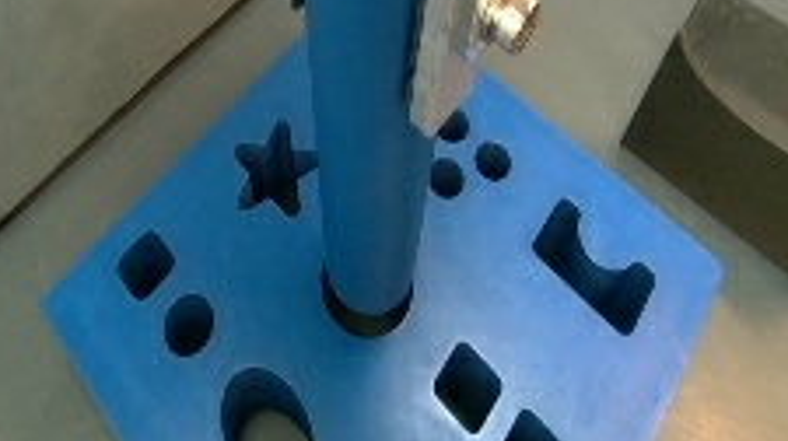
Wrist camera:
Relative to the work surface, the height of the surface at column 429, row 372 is 51 mm.
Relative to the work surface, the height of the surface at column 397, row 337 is 51 mm.
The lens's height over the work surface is 288 mm.
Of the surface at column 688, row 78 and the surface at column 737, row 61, the surface at column 688, row 78 is higher.
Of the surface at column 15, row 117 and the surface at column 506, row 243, the surface at column 15, row 117 is lower.
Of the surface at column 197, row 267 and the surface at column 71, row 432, the surface at column 71, row 432 is lower.
